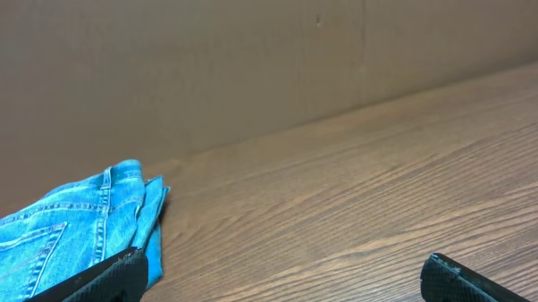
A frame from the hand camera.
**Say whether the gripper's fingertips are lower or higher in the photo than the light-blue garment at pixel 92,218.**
In the photo, the gripper's fingertips appear lower than the light-blue garment at pixel 92,218.

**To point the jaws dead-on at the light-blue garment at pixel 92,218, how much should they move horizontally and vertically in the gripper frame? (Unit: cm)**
Go 24.7cm left and 15.3cm down.

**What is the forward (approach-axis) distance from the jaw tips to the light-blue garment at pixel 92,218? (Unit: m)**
0.225m more.

